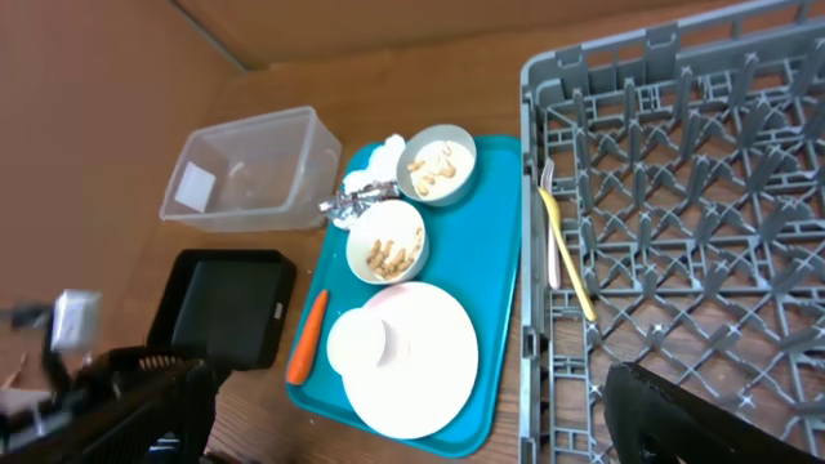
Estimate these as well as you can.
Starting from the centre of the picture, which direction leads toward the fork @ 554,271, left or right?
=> Right.
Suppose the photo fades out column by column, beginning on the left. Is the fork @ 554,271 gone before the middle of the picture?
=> No.
